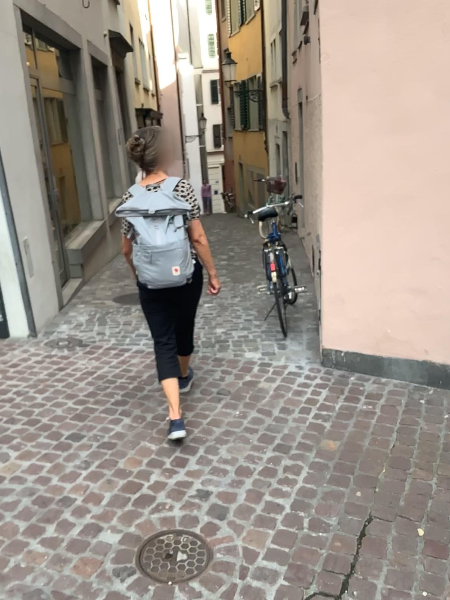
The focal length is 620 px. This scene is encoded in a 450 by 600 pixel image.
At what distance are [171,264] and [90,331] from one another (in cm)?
206

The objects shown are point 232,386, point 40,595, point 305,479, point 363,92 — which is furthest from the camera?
point 232,386

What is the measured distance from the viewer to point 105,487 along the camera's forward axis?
2.81m

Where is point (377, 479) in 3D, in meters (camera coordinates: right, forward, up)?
(0.70, 2.85, -0.82)

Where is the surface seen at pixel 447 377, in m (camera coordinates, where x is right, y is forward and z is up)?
(1.30, 3.68, -0.45)

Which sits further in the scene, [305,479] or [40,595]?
[305,479]

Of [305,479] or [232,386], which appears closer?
[305,479]

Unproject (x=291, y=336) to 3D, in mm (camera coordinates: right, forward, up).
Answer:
(485, 4619, -273)

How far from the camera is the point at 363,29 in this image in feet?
11.3

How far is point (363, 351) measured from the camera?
3955mm

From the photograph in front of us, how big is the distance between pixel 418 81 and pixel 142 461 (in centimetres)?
242

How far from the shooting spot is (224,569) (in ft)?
7.65

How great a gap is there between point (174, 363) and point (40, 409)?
91cm

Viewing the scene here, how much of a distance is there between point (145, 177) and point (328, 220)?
125 centimetres

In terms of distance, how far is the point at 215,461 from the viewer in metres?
3.01

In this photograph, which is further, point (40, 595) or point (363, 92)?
point (363, 92)

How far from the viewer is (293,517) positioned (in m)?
2.61

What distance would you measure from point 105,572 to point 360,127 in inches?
105

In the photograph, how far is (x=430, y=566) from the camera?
2334mm

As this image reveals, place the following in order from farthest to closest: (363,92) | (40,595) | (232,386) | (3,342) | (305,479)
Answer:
1. (3,342)
2. (232,386)
3. (363,92)
4. (305,479)
5. (40,595)

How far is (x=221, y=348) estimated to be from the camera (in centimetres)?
444

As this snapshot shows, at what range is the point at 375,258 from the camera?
12.3ft

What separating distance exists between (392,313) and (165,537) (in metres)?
1.99
